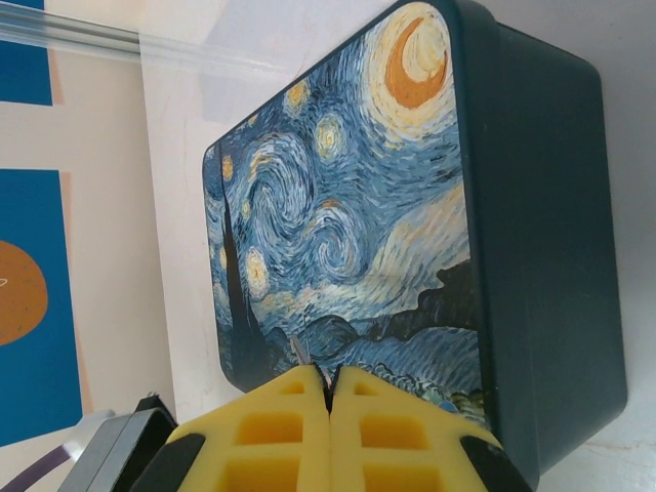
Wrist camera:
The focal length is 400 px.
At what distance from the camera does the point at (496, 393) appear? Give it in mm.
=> About 84 millimeters.
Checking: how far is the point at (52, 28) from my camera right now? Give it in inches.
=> About 25.5 inches.
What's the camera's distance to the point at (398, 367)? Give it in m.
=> About 0.106 meters.
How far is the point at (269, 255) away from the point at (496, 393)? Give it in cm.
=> About 10.0 centimeters.
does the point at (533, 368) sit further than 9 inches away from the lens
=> No.
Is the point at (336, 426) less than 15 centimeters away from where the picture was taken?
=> Yes.
